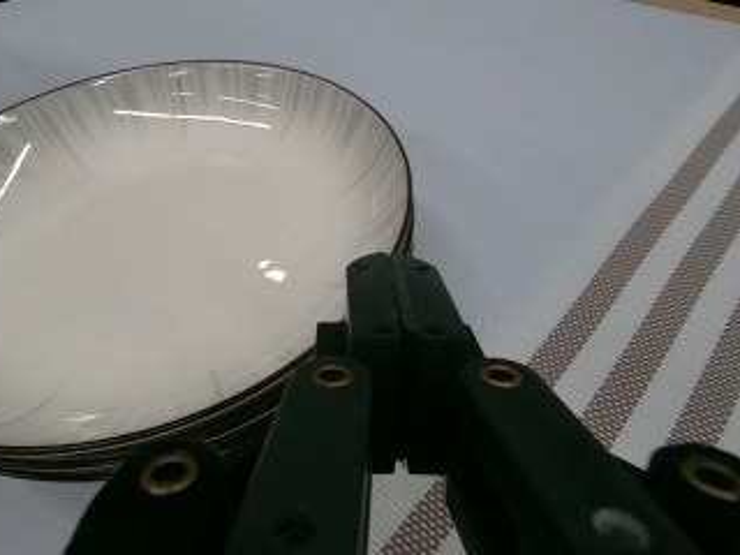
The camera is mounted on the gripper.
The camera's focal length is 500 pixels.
true distance the point at (718, 186) to the point at (718, 33) = 6.9 in
the point at (718, 33) rearward offset from the point at (718, 186) = 4.2 in
camera-to-point at (523, 274) distance = 7.9 in
measured depth of the point at (10, 306) = 7.0 in
measured depth of the point at (690, 227) = 8.5 in
the point at (396, 223) camera depth = 6.5 in
estimated depth of the point at (419, 144) = 10.3 in
true distance the point at (690, 227) to the point at (396, 223) = 5.4 in
